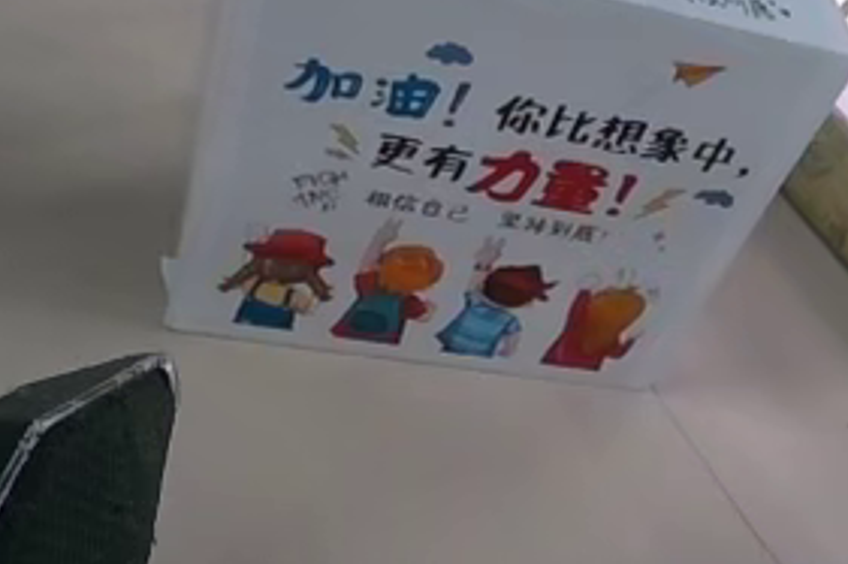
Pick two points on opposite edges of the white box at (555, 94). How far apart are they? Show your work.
Actual span ≈ 17.9 cm
Endpoints: (219, 29), (808, 144)
Apparent span = √((808 - 219)² + (144 - 29)²) = 600 px
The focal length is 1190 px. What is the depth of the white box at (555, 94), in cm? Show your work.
Distance = focal length · actual span / apparent span = 1190 · 17.9 / 600 = 35.5 cm
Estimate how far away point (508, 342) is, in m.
0.409
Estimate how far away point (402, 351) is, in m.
0.406
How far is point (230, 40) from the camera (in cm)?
32.4
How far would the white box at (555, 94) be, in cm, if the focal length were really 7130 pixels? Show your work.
Distance = focal length · actual span / apparent span = 7130 · 17.9 / 600 = 212.7 cm
